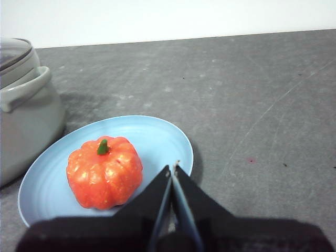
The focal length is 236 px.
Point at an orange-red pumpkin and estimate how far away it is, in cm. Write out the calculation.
Pixel: (104, 172)
Opposite edges: (69, 184), (140, 161)
Size in the image = √((140 - 69)² + (184 - 161)²) = 75 px
Actual size ≈ 7.3 cm
Distance from the camera = focal length × actual size / size in the image = 236 × 7.3 / 75 = 23.0 cm
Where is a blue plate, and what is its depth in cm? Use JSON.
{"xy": [152, 136], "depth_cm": 34.0}
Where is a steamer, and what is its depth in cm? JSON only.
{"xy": [24, 126], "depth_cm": 28.3}
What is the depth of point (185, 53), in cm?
62.5
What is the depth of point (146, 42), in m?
0.756
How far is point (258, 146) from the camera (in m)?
0.307
